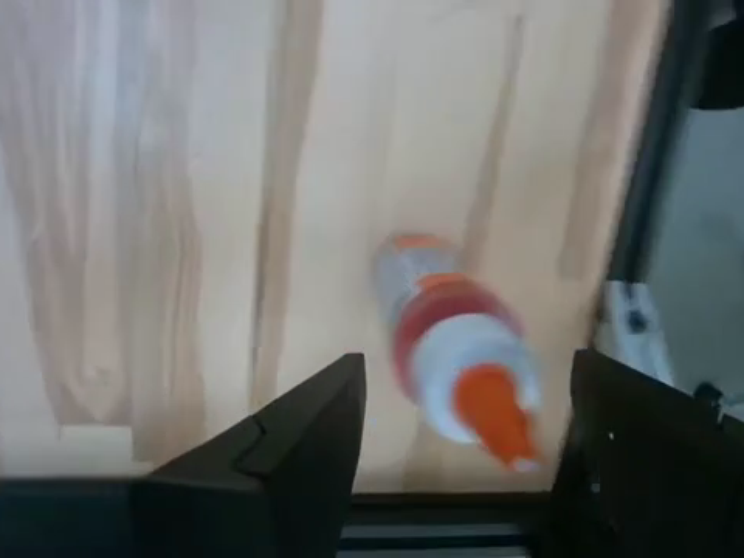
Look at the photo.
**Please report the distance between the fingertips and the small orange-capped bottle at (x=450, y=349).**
I'd put it at 0.007 m.

